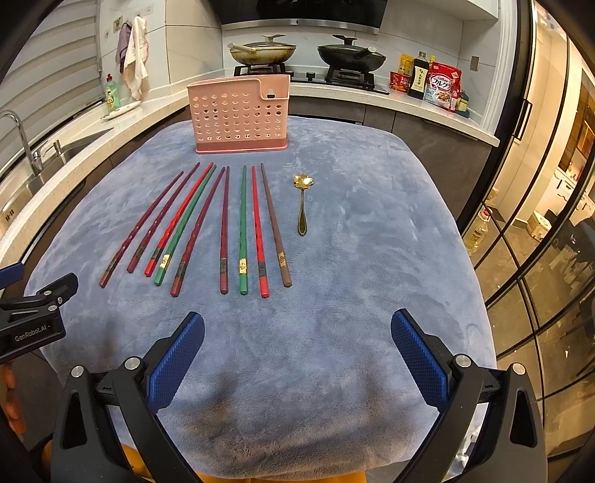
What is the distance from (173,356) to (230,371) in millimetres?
105

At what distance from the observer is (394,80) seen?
2.951ft

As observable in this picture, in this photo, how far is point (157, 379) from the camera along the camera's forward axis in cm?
6.1

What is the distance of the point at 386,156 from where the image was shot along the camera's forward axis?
43.1 cm

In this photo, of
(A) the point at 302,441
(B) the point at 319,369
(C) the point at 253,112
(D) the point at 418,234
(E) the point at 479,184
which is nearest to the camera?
(A) the point at 302,441

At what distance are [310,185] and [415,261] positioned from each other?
0.186 metres

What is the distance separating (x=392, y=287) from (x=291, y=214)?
0.152 metres

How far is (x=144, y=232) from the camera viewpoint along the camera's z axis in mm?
260

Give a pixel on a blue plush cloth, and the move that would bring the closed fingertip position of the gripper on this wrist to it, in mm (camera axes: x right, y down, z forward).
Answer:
(372,242), offset (87, -46, 138)

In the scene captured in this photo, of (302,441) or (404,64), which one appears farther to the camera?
(404,64)

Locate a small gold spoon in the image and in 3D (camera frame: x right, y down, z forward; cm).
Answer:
(302, 203), at (0.5, -6.3, 30.9)

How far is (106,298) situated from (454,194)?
1285mm

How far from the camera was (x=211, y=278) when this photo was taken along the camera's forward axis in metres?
0.223

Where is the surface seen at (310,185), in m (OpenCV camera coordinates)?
(0.017, -0.095, 0.337)

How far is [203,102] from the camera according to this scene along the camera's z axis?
1.062ft

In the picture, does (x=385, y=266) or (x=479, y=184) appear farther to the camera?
(x=479, y=184)

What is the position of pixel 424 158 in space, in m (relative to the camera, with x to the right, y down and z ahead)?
(0.544, -0.394, 0.834)

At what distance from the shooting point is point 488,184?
842mm

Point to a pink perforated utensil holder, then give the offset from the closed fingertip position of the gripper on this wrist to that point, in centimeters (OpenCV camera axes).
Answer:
[240, 113], offset (-10.5, -27.8, 22.0)

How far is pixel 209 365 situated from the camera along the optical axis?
0.542ft
